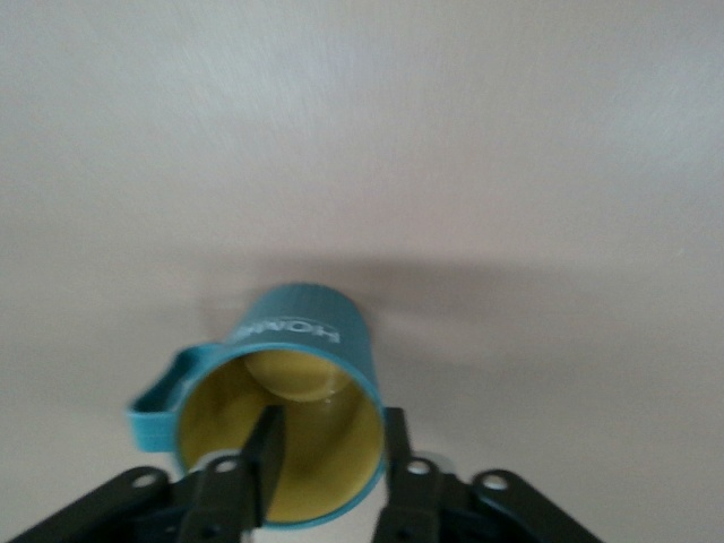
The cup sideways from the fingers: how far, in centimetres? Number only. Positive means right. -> -1.3
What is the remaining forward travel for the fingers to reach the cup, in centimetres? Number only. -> 7.9
